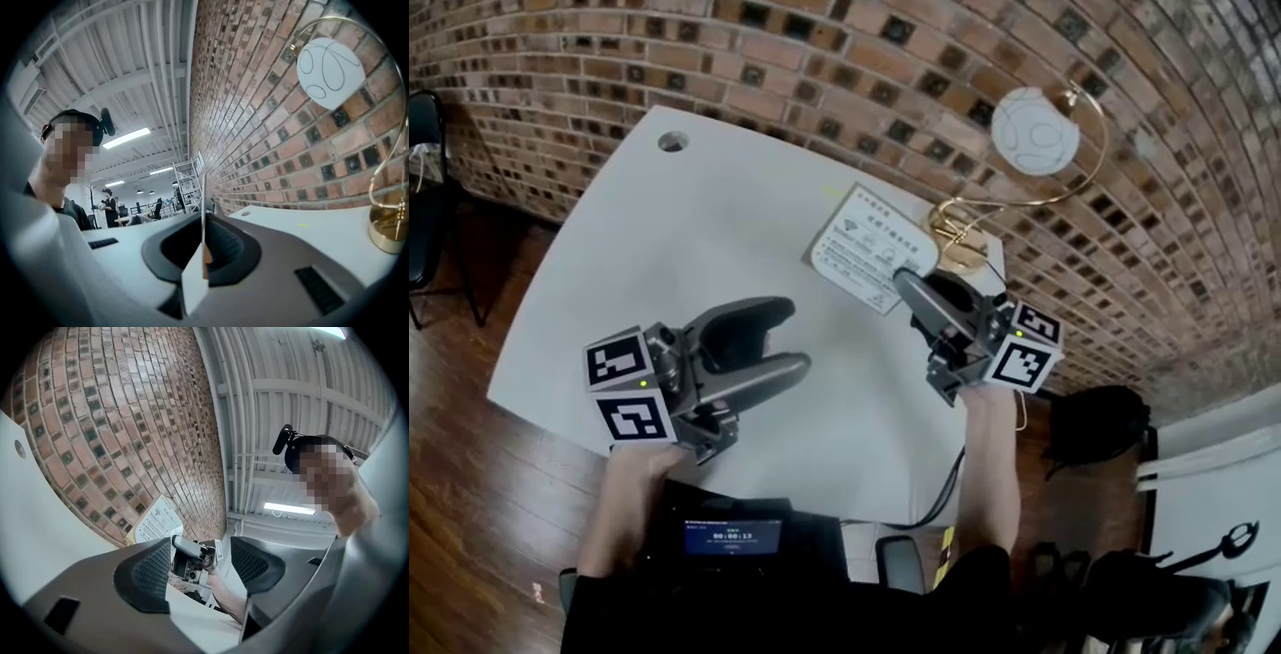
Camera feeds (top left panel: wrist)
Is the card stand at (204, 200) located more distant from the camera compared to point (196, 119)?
No
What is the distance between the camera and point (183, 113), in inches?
Maybe 95.7 in.
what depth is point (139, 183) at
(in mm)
Around 4333 mm.
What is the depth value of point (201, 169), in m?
Looks like 2.033 m.
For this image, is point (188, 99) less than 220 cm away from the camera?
Yes
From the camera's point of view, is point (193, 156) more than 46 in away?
Yes
